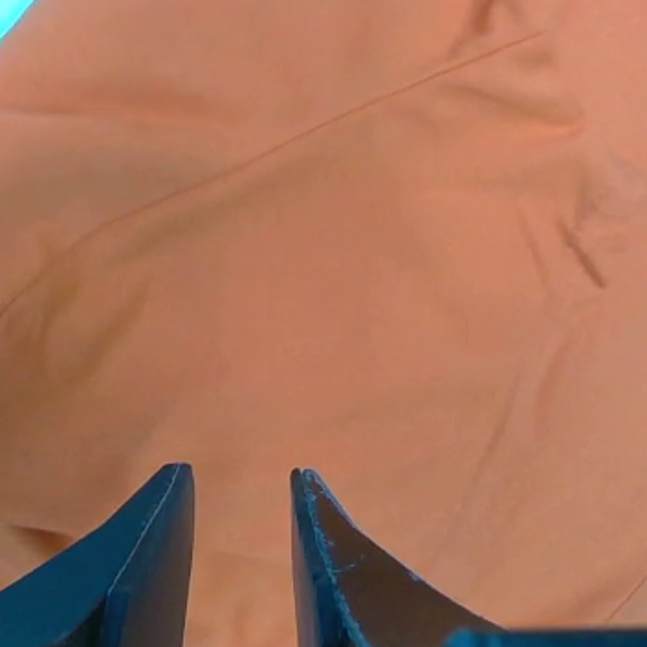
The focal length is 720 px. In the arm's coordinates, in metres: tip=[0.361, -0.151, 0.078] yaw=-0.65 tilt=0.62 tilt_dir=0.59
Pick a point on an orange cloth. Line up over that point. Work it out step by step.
Orange cloth: at (453, 213)
Spot straight below the gripper: (197, 387)
Gap right in the image ≈ 0.079 m
Gap up in the image ≈ 0.049 m
Image right, in the arm's axes = (cos(yaw), sin(yaw)) = (cos(-0.65), sin(-0.65)) = (0.796, -0.605)
Image up, in the arm's axes = (-sin(yaw), cos(yaw)) = (0.605, 0.796)
Move = gap right * image right + gap up * image up = 0.079 * (0.796, -0.605) + 0.049 * (0.605, 0.796) = (0.093, -0.009) m
New position = tip + move = (0.361, -0.151) + (0.093, -0.009) = (0.454, -0.160) m
Length of the move = sqrt(0.093^2 + (-0.009)^2) = 0.093 m
Lined up before moving (within 0.02 m)? 0.093 >= 0.02, so no
